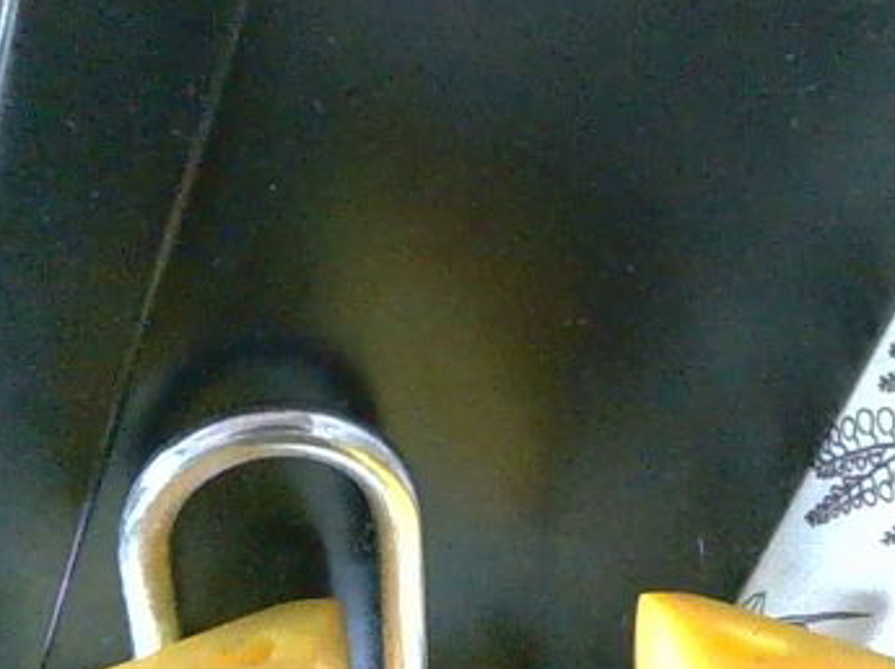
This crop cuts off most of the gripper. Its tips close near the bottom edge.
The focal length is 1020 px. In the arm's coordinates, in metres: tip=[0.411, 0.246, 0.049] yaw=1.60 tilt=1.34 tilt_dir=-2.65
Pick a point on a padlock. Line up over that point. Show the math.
Padlock: pixel (278, 434)
Where the gripper would land: (492, 647)
Error right in the image ≈ 0.011 m (measured parallel to the ground, though from here the point appears left of the landing spot)
Error up in the image ≈ 0.011 m
Image right, in the arm's axes = (cos(yaw), sin(yaw)) = (cos(1.60), sin(1.60)) = (-0.029, 1.000)
Image up, in the arm's axes = (-sin(yaw), cos(yaw)) = (-1.000, -0.029)
Move = error right × image right + error up × image up = 0.011 × (-0.029, 1.000) + 0.011 × (-1.000, -0.029) = (-0.011, 0.011) m
New position = tip + move = (0.411, 0.246) + (-0.011, 0.011) = (0.400, 0.257) m
Length of the move = √((-0.011)² + 0.011²) = 0.016 m
Lined up to begin with (within 0.02 m)? 0.016 < 0.02, so yes
